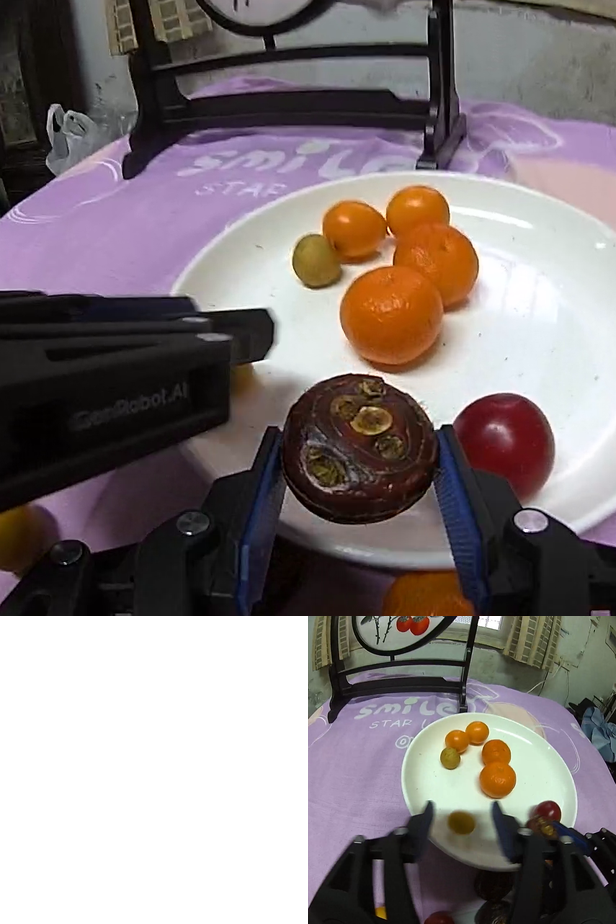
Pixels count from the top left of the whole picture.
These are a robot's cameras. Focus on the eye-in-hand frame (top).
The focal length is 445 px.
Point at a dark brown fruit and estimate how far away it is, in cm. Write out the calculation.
Position in the image: (358, 448)
Opposite edges: (282, 449), (437, 449)
Size in pixels = 437 - 282 = 155 px
Physical size ≈ 4.0 cm
Depth = focal length × physical size / size in pixels = 445 × 4.0 / 155 = 11.5 cm
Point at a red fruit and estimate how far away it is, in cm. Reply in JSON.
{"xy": [506, 443], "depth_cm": 13.3}
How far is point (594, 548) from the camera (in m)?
0.072
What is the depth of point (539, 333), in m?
0.213
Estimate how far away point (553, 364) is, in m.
0.199
